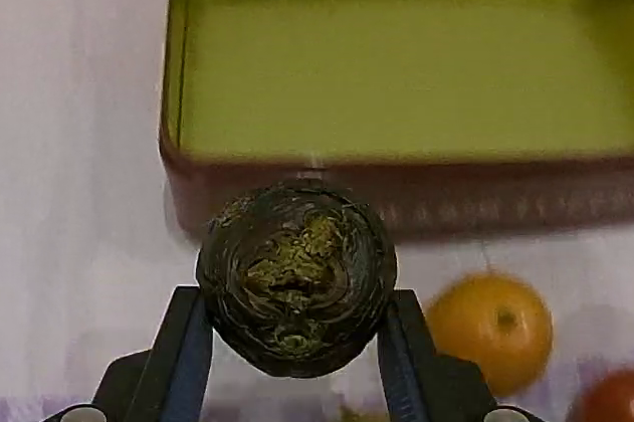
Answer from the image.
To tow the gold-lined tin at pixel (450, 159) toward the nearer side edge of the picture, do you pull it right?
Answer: Yes.
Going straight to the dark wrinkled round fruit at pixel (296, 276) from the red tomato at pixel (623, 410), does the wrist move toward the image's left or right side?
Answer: Left.
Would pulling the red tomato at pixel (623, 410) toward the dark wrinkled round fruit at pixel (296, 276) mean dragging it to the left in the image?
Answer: Yes.
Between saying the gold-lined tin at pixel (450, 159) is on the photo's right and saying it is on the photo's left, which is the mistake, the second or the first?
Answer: The second.
